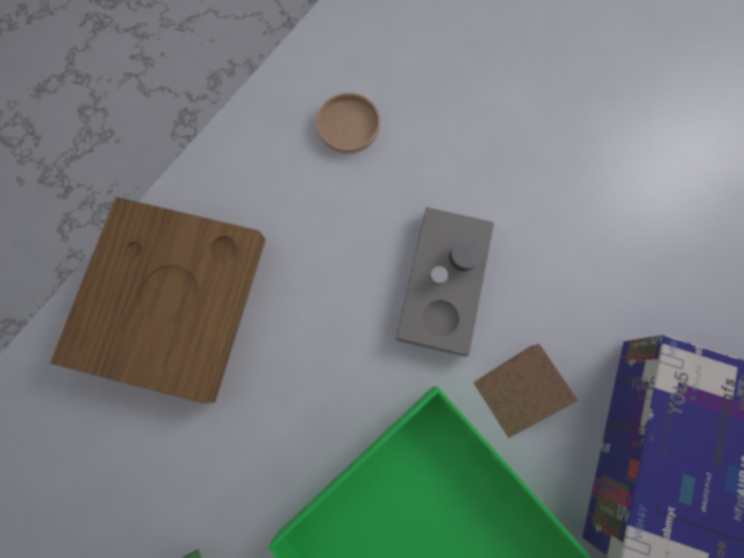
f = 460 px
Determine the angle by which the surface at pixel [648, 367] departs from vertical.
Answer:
0 degrees
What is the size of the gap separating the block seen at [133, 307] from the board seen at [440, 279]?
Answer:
11.6cm
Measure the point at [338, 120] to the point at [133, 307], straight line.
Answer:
21.5cm
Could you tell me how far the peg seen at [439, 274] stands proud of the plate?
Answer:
1.3cm
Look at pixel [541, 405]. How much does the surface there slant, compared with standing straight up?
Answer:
70 degrees
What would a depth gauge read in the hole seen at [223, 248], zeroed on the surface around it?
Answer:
0.5cm
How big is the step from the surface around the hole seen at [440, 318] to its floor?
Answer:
0.5cm
